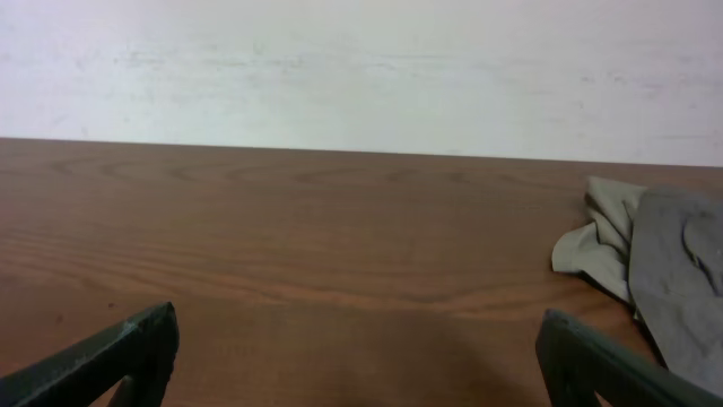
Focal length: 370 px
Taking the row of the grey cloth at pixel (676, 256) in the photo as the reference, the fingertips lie below it.
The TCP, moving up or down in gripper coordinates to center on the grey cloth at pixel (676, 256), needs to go 94 mm down.
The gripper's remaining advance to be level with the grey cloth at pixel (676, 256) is 184 mm.
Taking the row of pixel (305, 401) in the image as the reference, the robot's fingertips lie above it.
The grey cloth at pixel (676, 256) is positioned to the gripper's right.
